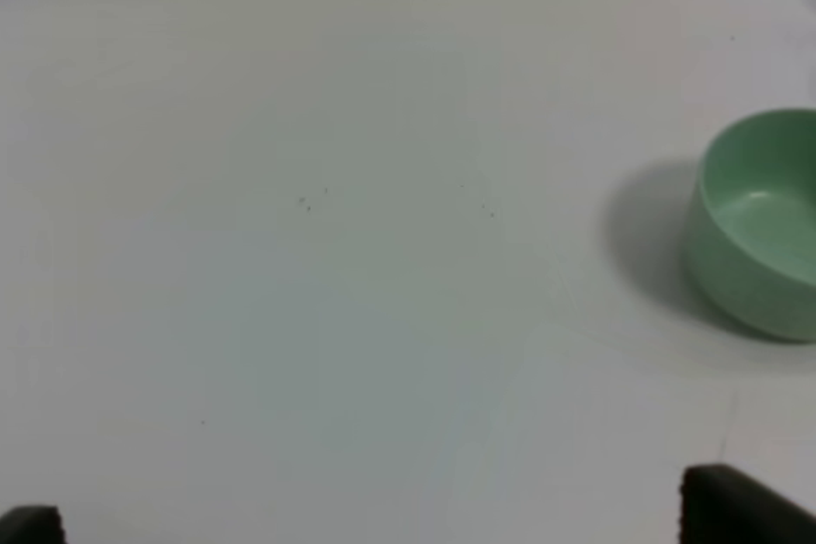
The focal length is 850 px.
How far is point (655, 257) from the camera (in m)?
0.451
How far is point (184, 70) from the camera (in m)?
0.546
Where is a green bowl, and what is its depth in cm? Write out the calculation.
Location: (760, 229)
Endpoints: (749, 117), (749, 328)
Apparent size = 328 - 117 = 211 px
Actual size ≈ 10.6 cm
Depth = focal length · actual size / apparent size = 850 · 10.6 / 211 = 42.7 cm
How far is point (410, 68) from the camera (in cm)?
54.9
